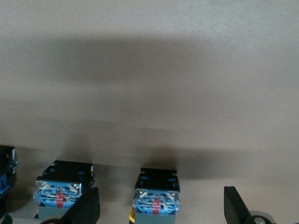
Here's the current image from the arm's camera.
The yellow button at (x=157, y=203) relative to the end effector axis, up/down, as seen from the wrist camera?
-> down 11mm
How do I reposition the tool tip sideways and up or down so it's aimed at the red-capped button at (x=60, y=192)?
[A] left 80mm; down 2mm
[B] right 80mm; down 2mm
-> A
How much left-right adjustment before the fingers are lined up with the yellow button at (x=157, y=203)?
-> left 4mm
